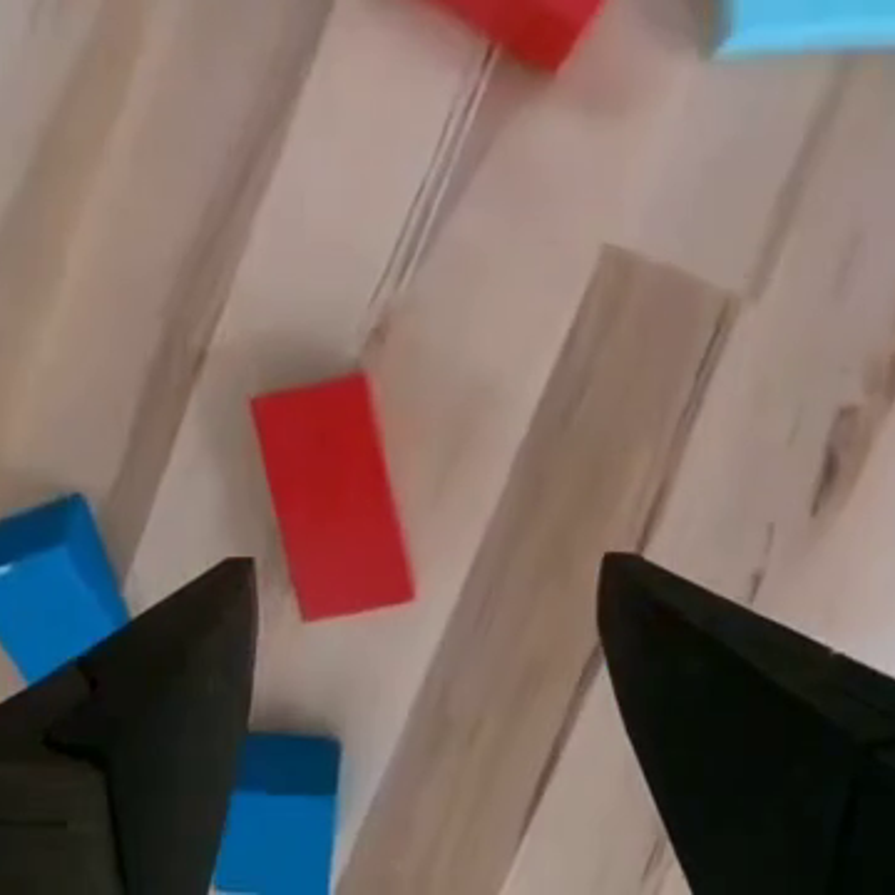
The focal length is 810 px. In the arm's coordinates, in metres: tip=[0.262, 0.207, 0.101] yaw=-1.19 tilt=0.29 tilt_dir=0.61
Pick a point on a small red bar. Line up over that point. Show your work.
Small red bar: pixel (334, 493)
Spot straight below the gripper: (428, 491)
Offset right in the picture ≈ -0.023 m
Offset up in the picture ≈ 0.001 m
Picture right, in the arm's axes = (cos(yaw), sin(yaw)) = (cos(-1.19), sin(-1.19)) = (0.372, -0.928)
Picture up, in the arm's axes = (-sin(yaw), cos(yaw)) = (0.928, 0.372)
Move = offset right × picture right + offset up × picture up = -0.023 × (0.372, -0.928) + 0.001 × (0.928, 0.372) = (-0.008, 0.022) m
New position = tip + move = (0.262, 0.207) + (-0.008, 0.022) = (0.254, 0.229) m
Length of the move = √((-0.008)² + 0.022²) = 0.023 m
Lined up to begin with (within 0.02 m)? 0.023 ≥ 0.02, so no
